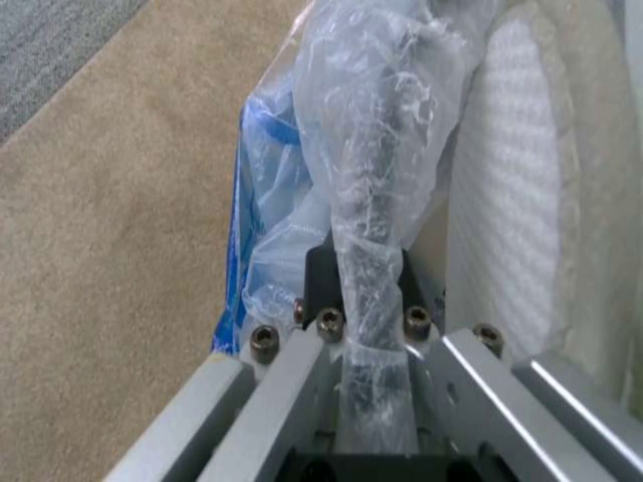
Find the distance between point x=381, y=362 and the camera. 9.3 cm, roughly.
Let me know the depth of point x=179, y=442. The camera is 6.3 cm from point x=179, y=442.
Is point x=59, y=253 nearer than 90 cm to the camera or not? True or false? True
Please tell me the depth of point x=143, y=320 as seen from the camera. It's roughly 36.0 cm from the lens.
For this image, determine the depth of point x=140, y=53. About 53.3 cm from the camera.
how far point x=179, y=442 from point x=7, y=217 The distance is about 47.4 cm.
